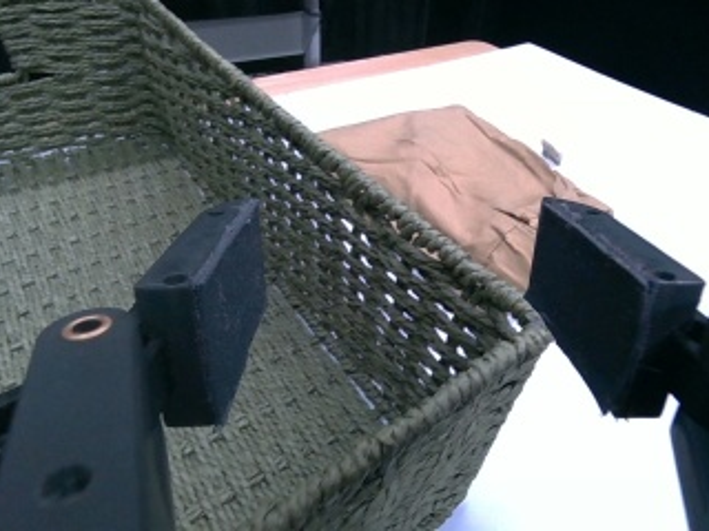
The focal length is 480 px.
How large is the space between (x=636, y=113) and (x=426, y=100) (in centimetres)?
24.1

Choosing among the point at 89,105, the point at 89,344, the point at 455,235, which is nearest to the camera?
the point at 89,344

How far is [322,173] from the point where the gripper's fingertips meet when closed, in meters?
0.097

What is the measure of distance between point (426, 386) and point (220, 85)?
187mm

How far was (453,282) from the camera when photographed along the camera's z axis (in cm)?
15.3

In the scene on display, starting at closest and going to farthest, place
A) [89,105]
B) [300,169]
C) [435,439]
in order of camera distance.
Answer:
[435,439] → [300,169] → [89,105]

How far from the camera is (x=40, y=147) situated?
0.372m

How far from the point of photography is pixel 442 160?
376 millimetres

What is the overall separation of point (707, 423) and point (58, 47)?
1.354 feet

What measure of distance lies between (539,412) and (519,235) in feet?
0.358

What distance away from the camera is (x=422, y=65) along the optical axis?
24.92 inches

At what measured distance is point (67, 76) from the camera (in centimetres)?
35.3

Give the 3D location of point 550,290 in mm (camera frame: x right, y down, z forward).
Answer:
(43, 6, 104)

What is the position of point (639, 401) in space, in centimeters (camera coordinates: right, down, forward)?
(5.0, 2.4, 8.1)

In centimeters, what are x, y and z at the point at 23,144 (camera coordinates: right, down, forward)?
(-24.6, -9.0, 36.5)

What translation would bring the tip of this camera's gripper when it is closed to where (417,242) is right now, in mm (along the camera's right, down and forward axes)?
(12, -3, 51)

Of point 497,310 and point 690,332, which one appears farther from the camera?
point 497,310

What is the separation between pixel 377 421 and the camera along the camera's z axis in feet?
0.752

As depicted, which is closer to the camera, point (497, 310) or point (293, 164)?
point (497, 310)

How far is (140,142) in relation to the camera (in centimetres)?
40.3

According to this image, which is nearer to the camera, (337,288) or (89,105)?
(337,288)

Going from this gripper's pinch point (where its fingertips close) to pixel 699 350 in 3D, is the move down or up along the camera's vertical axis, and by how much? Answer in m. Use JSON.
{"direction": "down", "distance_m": 0.018}

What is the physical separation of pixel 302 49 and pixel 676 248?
5.472ft

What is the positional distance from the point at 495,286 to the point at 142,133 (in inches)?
14.44

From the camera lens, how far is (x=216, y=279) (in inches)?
3.29

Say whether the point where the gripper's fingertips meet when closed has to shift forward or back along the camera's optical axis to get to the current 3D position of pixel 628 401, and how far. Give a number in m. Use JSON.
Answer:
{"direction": "back", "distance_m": 0.026}

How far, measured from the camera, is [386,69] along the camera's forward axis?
23.99 inches
